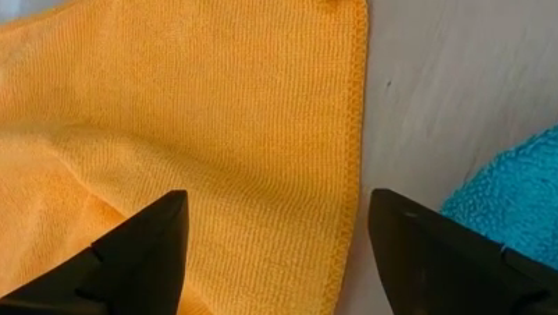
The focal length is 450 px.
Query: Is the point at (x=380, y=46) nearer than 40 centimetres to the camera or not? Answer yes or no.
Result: Yes
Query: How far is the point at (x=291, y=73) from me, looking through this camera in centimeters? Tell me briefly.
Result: Maybe 19.0 centimetres.
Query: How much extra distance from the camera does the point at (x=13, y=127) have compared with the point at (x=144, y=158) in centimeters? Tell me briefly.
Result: It's 3.4 centimetres deeper.
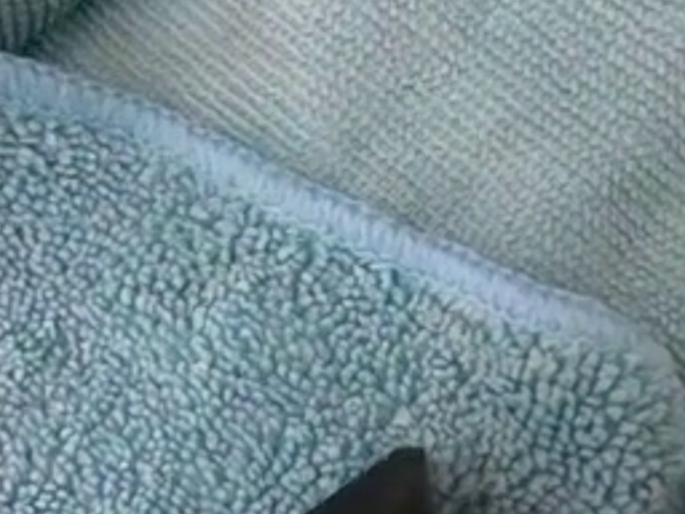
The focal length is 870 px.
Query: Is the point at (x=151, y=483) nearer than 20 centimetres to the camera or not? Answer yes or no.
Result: Yes
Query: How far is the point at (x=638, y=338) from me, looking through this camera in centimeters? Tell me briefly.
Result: Maybe 9.8 centimetres.
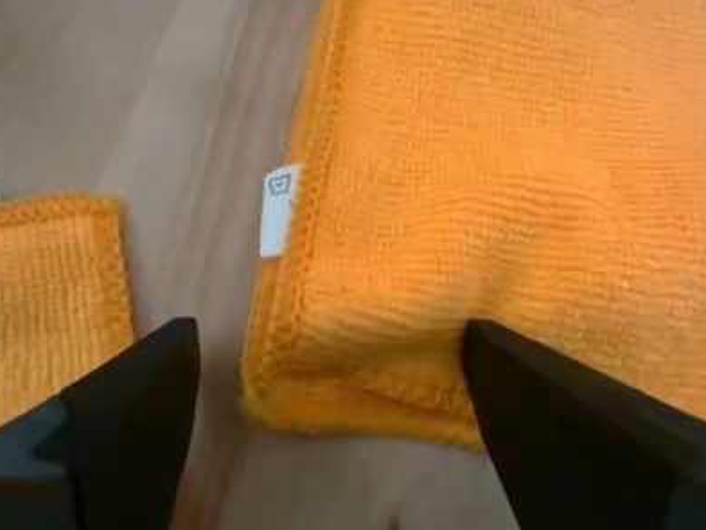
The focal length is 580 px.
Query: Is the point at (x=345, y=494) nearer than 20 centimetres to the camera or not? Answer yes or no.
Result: Yes
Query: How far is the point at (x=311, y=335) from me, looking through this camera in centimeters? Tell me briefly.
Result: Maybe 10.6 centimetres.
